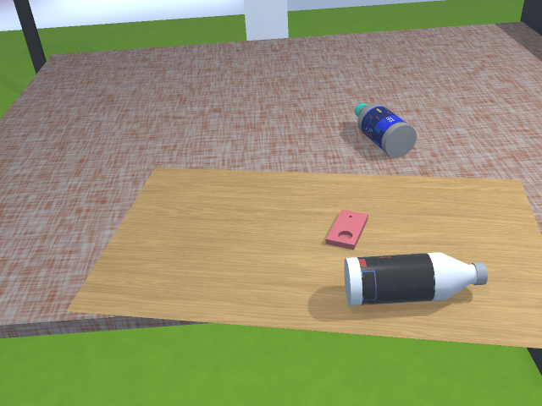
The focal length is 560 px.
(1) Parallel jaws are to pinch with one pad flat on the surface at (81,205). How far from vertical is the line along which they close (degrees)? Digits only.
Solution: 0
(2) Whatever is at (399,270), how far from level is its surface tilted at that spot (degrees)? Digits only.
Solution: 27
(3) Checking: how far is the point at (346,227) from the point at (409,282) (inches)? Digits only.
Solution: 7.3
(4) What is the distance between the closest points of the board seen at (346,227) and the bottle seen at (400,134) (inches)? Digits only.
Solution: 7.6
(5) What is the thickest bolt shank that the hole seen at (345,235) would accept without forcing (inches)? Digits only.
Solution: 0.9
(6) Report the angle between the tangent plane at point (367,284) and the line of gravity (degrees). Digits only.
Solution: 34
